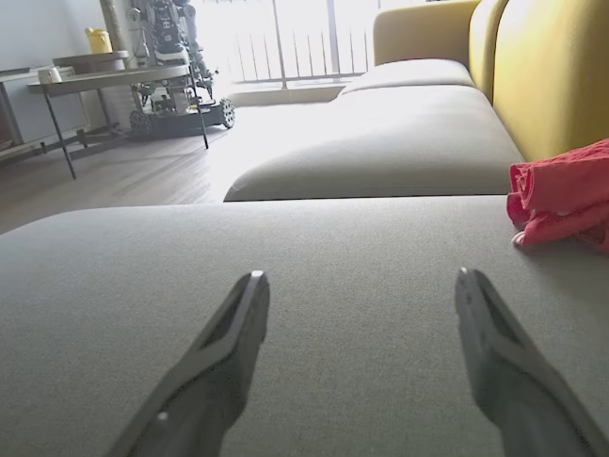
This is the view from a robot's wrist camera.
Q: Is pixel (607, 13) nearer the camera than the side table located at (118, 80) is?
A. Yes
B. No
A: A. Yes
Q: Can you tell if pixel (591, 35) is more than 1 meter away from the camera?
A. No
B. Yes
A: A. No
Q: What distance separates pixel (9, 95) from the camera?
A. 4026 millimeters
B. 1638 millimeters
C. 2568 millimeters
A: C. 2568 millimeters
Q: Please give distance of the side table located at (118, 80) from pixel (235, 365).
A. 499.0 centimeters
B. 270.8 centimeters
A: B. 270.8 centimeters
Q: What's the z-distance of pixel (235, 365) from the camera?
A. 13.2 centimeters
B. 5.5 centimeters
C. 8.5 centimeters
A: C. 8.5 centimeters
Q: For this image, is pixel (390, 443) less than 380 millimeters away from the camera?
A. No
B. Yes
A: B. Yes
